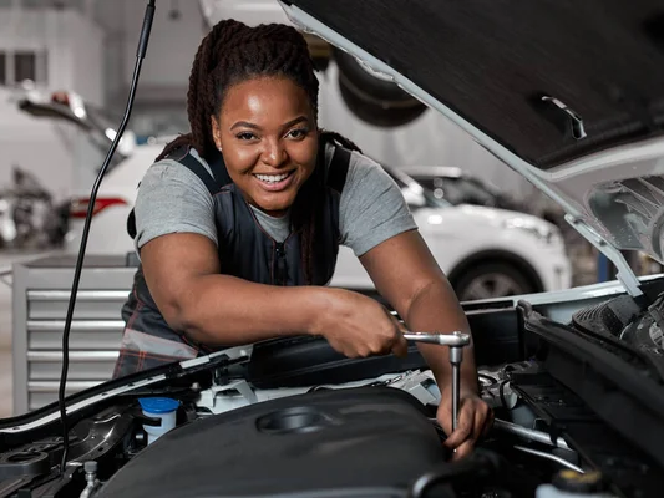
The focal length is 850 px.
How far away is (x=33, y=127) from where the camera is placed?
52.5 ft

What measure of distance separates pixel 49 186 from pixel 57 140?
90cm

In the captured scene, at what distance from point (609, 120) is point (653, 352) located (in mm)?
324

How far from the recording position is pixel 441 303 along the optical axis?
4.82ft

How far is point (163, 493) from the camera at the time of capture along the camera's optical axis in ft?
3.05

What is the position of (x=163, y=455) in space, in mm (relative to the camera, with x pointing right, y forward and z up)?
(-205, 1034, -251)

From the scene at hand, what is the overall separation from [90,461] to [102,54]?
55.5ft

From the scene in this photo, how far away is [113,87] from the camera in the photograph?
17312 mm

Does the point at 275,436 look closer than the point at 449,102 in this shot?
Yes

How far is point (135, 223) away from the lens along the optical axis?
1639mm

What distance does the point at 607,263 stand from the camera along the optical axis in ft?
13.4

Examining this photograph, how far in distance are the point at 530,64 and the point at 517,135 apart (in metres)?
0.29

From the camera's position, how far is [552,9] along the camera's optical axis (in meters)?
0.88

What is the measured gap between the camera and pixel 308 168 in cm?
143

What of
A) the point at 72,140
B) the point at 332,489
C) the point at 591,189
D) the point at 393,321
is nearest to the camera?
the point at 332,489

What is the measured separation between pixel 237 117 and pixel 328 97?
201 inches

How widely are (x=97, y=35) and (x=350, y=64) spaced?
13.3m

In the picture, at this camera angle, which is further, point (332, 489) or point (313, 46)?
point (313, 46)

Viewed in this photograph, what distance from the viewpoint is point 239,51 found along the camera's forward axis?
1.44 metres

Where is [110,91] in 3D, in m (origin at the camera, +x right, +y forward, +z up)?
(-4.50, 17.23, 3.20)

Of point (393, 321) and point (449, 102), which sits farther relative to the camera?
point (449, 102)

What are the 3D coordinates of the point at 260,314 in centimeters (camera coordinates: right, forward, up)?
(-10, 121, -9)

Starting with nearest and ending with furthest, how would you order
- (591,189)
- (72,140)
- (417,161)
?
(591,189), (417,161), (72,140)
